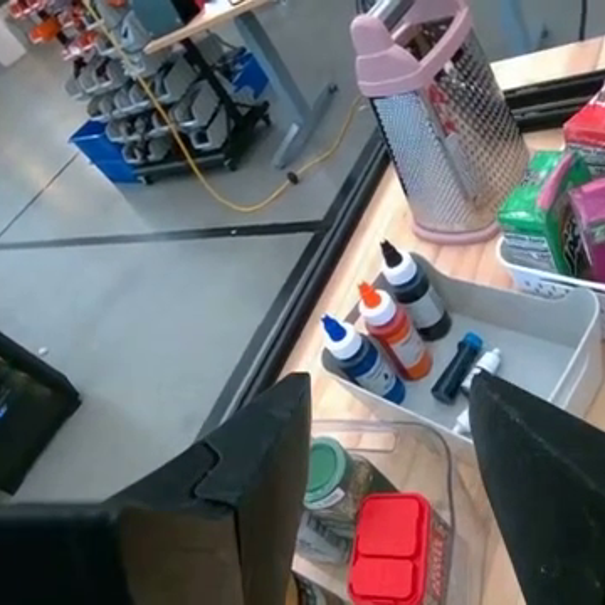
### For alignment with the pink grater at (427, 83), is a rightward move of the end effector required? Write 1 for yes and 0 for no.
1

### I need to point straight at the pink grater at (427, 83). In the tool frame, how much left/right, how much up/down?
Right: 6 centimeters, up: 8 centimeters

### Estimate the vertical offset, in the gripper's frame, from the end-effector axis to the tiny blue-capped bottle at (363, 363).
Down: 14 centimeters

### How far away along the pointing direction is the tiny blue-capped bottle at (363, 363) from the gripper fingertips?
Approximately 31 centimeters

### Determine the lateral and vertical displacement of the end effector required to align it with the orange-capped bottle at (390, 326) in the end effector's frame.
Right: 3 centimeters, down: 11 centimeters

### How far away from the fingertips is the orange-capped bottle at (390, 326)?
Approximately 34 centimeters

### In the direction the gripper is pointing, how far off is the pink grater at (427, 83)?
Approximately 43 centimeters

